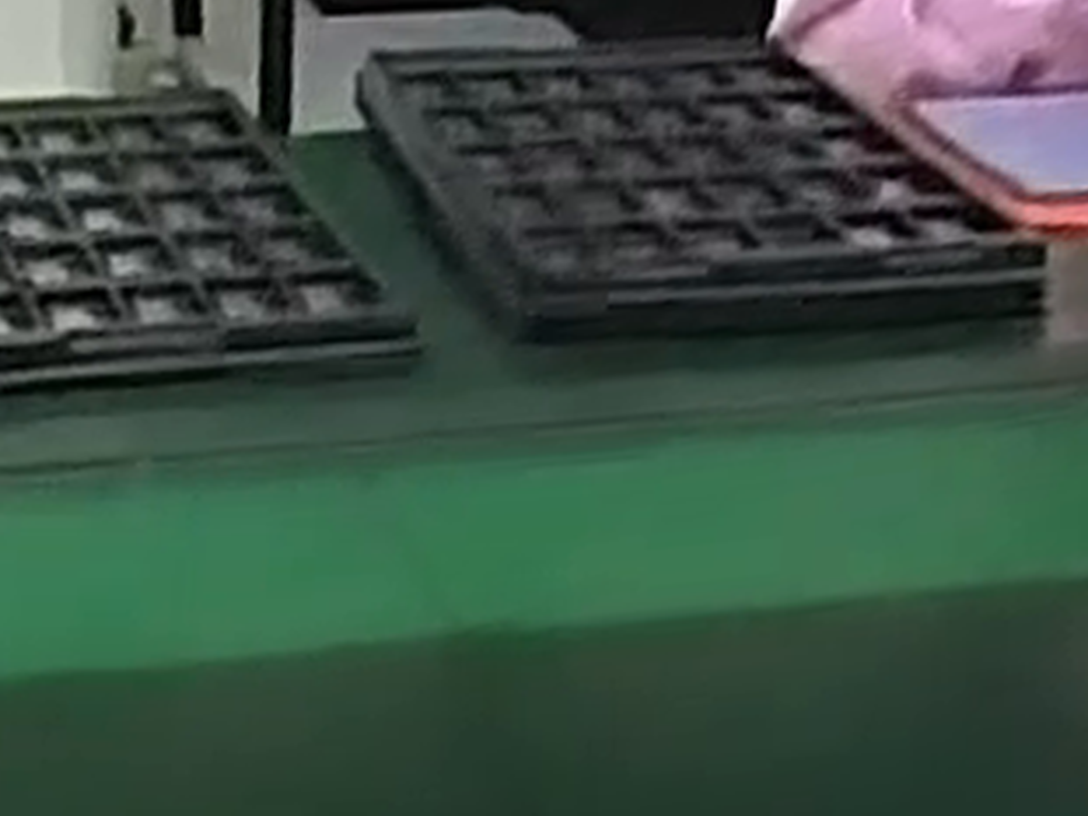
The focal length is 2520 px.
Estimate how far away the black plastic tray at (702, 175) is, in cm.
114.5
